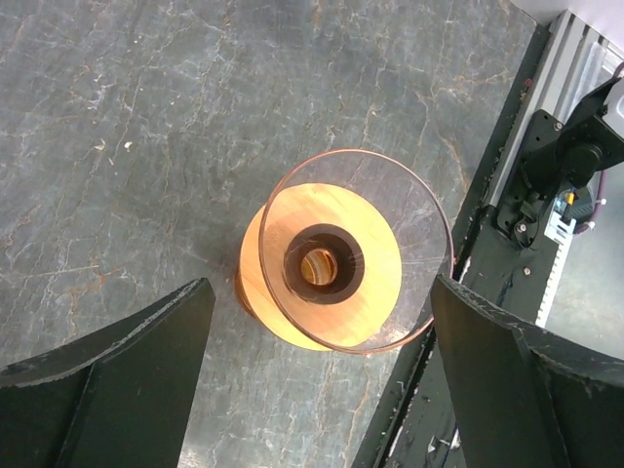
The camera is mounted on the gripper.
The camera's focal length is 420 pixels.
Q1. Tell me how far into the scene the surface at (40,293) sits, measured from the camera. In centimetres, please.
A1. Roughly 37.5 centimetres from the viewpoint.

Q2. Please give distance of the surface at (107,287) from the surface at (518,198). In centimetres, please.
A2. roughly 48.0 centimetres

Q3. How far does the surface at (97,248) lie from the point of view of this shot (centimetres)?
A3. Estimated at 39.5 centimetres.

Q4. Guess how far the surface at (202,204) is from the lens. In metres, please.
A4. 0.430 metres from the camera.

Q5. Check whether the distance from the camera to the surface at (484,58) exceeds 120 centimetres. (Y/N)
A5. N

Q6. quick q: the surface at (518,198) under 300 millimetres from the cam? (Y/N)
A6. N

